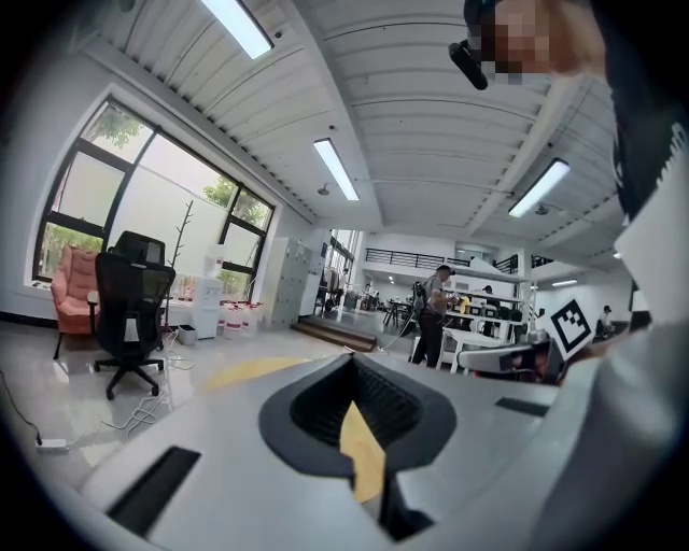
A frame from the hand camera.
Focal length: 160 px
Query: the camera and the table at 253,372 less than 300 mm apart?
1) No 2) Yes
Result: 1) No
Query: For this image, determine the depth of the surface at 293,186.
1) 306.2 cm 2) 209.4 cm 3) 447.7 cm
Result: 1) 306.2 cm
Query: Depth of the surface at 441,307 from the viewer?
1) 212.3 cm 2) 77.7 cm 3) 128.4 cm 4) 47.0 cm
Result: 1) 212.3 cm
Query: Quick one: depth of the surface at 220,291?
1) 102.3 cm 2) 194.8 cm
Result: 2) 194.8 cm
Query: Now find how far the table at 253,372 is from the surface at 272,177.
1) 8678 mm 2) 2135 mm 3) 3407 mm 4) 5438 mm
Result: 3) 3407 mm
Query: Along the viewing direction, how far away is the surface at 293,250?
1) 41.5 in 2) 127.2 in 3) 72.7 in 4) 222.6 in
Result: 2) 127.2 in
